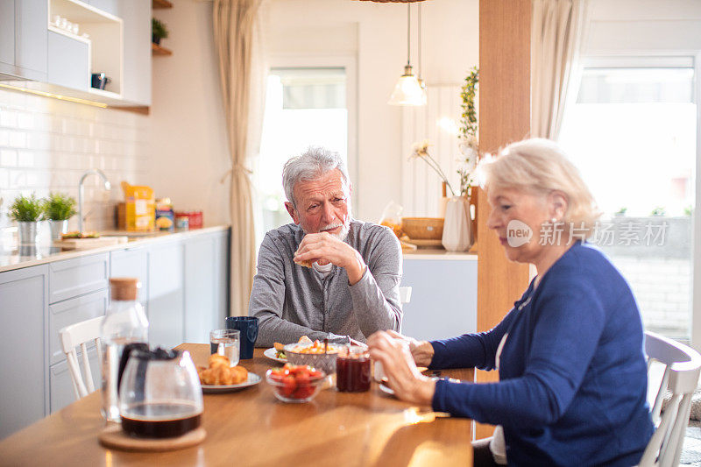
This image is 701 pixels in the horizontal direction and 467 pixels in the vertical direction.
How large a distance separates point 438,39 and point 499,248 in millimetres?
2778

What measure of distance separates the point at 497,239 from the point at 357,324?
0.96 metres

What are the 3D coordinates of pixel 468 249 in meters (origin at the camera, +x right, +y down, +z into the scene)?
(0.68, 0.09, 4.20)

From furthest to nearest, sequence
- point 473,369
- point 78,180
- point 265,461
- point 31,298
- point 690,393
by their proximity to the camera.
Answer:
point 78,180 → point 31,298 → point 473,369 → point 690,393 → point 265,461

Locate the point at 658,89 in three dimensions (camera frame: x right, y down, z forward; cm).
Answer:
(226, -106, 533)

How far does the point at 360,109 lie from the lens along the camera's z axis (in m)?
5.47

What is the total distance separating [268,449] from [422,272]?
9.24 ft

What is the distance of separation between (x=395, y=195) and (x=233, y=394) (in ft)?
13.3

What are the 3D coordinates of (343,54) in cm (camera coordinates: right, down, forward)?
(-5, -139, 562)

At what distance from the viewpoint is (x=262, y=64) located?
17.7 ft

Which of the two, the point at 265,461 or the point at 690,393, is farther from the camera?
the point at 690,393

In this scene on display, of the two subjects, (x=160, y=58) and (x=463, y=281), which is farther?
(x=160, y=58)

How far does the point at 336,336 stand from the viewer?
2018 mm

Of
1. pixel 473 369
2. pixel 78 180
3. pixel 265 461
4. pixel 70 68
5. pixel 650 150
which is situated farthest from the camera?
pixel 650 150

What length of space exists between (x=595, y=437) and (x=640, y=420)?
12 cm

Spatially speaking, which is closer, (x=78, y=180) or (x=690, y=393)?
(x=690, y=393)

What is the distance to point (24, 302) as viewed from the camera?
2992mm

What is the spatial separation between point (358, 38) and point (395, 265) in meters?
3.52

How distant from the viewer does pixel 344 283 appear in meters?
2.30

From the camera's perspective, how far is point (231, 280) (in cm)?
550

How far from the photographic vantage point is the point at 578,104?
5406 mm

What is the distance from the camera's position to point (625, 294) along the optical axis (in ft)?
4.80

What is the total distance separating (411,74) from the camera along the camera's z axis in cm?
453
